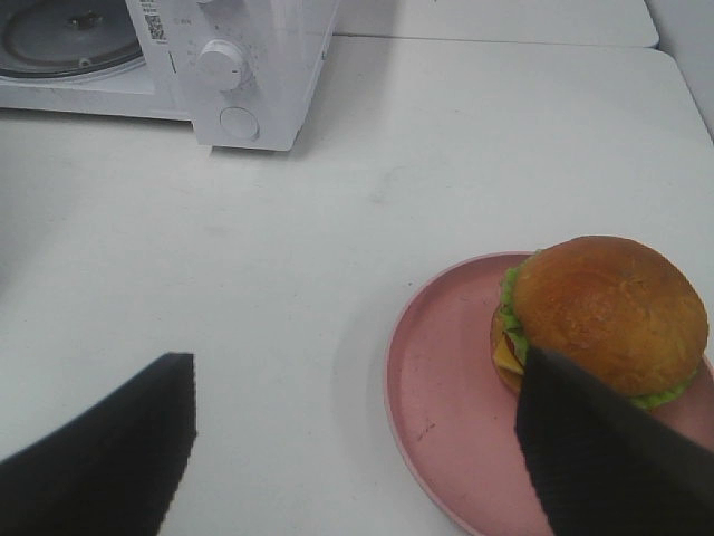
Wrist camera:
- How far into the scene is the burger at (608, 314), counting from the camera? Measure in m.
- 0.307 metres
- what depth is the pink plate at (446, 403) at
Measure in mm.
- 376 millimetres
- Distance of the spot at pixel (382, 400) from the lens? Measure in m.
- 0.382 metres
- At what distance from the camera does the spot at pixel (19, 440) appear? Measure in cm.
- 37.0 centimetres
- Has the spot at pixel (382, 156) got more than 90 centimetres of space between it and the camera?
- No
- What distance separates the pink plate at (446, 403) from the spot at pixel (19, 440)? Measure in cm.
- 28.4 centimetres
